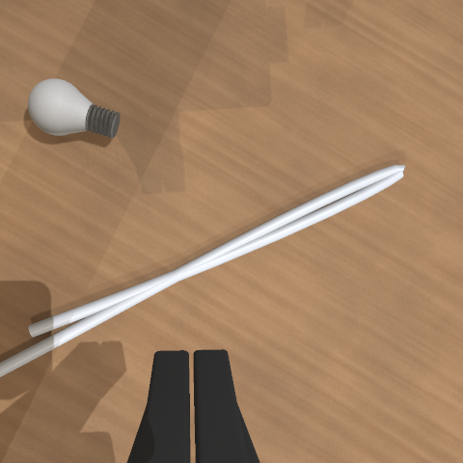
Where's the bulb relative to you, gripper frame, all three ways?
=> left: 49 millimetres, then up: 68 millimetres, then forward: 84 millimetres
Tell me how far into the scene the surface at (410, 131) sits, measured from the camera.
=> roughly 199 millimetres
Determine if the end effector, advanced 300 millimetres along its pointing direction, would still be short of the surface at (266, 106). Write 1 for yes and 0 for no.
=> 0
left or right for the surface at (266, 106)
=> right
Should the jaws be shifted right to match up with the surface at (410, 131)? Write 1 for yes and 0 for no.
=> 1
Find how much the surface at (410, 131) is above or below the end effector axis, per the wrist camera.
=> up: 59 millimetres
